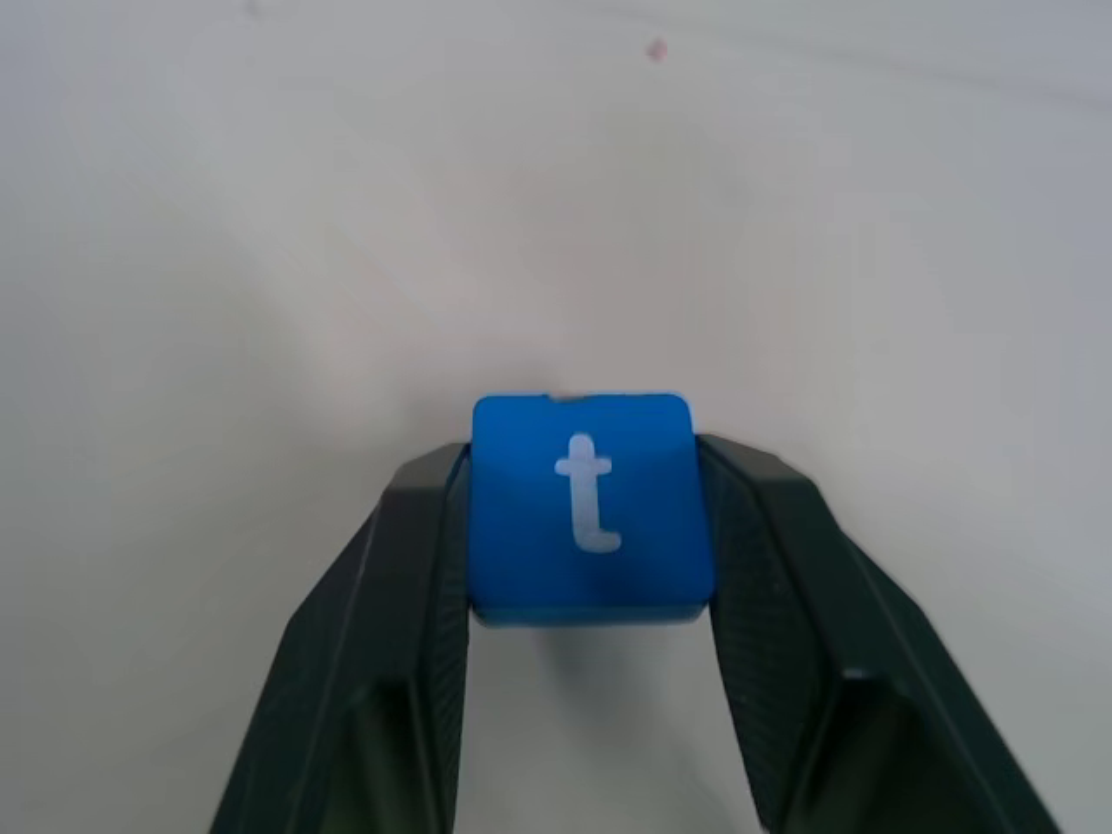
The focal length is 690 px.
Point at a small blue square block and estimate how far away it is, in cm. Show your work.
Pixel: (588, 513)
Edge pixels: (590, 397), (590, 622)
Span in pixels = 622 − 397 = 225 px
Actual span ≈ 3.2 cm
Depth = focal length × actual span ÷ span in pixels = 690 × 3.2 ÷ 225 = 9.8 cm
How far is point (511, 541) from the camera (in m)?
0.088
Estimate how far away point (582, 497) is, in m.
0.091
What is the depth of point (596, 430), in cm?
9.7
